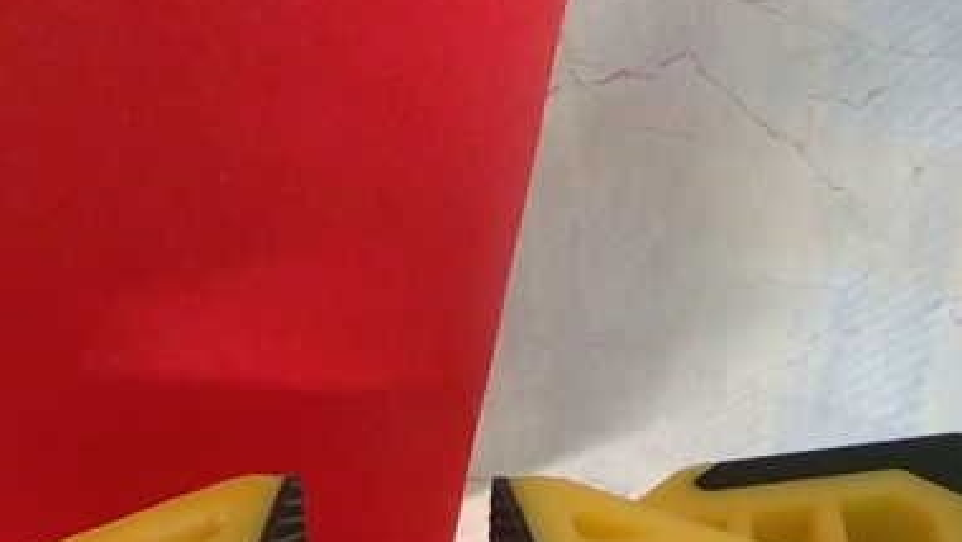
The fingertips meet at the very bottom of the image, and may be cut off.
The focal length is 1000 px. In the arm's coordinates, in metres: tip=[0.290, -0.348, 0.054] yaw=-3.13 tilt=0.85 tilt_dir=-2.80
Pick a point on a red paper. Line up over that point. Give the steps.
Red paper: pixel (196, 77)
Where the gripper would land: (183, 414)
Error right in the image: about 0.003 m
Error up in the image: about 0.039 m
Image right, in the arm's axes = (cos(yaw), sin(yaw)) = (cos(-3.13), sin(-3.13)) = (-1.000, -0.012)
Image up, in the arm's axes = (-sin(yaw), cos(yaw)) = (0.012, -1.000)
Move = error right * image right + error up * image up = 0.003 * (-1.000, -0.012) + 0.039 * (0.012, -1.000) = (-0.003, -0.039) m
New position = tip + move = (0.290, -0.348) + (-0.003, -0.039) = (0.287, -0.387) m
Distance to move = sqrt((-0.003)^2 + (-0.039)^2) = 0.039 m
Lined up before the move (within 0.02 m)? 0.039 >= 0.02, so no
